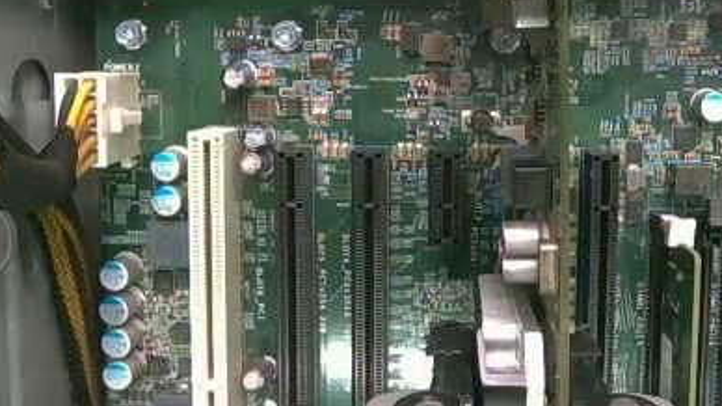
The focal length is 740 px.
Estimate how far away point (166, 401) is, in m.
0.200
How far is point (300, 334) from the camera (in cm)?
20.1
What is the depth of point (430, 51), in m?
0.196
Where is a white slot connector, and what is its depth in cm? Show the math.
Location: (216, 263)
Edge pixels: (191, 287), (241, 287)
Apparent size = 241 - 191 = 50 px
Real size: about 1.3 cm
Distance = focal length * real size / apparent size = 740 * 1.3 / 50 = 19.2 cm
